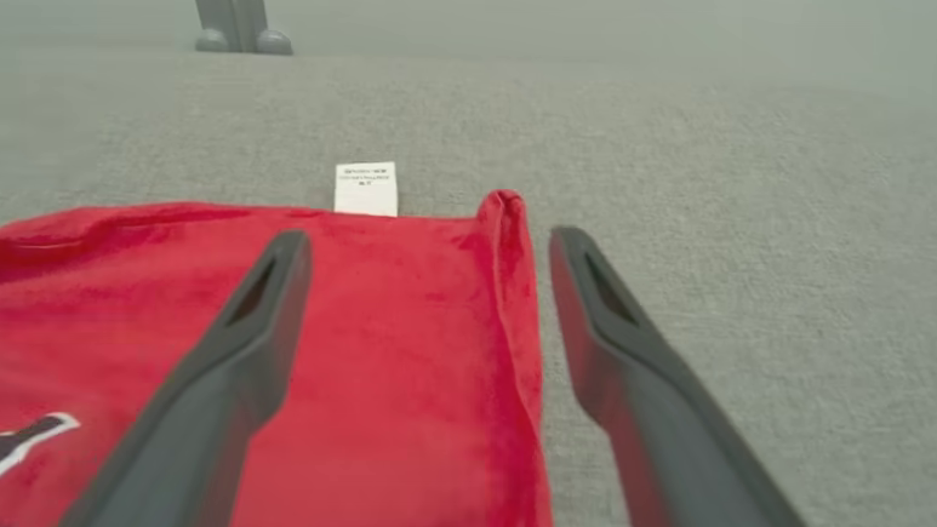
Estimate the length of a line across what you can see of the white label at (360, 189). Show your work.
Actual size ≈ 2.6 cm
Endpoints: (336, 189), (396, 189)
Size in pixels = 396 - 336 = 60 px
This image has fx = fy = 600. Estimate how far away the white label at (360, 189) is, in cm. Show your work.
Distance from the camera = focal length * actual size / size in pixels = 600 * 2.6 / 60 = 26.0 cm
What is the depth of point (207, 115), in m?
0.319
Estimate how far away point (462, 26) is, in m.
0.670
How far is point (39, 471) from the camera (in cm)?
12.0
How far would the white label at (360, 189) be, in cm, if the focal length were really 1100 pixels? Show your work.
Distance from the camera = focal length * actual size / size in pixels = 1100 * 2.6 / 60 = 47.7 cm
